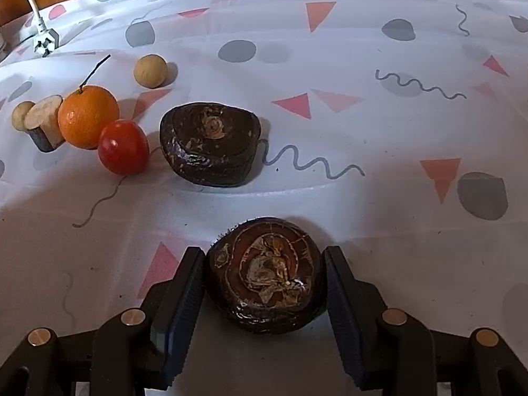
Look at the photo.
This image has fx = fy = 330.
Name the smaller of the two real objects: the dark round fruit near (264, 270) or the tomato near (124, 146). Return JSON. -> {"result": "tomato"}
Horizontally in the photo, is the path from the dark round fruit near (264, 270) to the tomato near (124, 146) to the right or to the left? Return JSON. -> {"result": "left"}
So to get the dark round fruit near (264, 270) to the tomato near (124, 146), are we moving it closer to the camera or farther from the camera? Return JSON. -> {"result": "farther"}
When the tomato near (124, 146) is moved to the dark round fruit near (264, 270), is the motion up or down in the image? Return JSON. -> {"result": "down"}
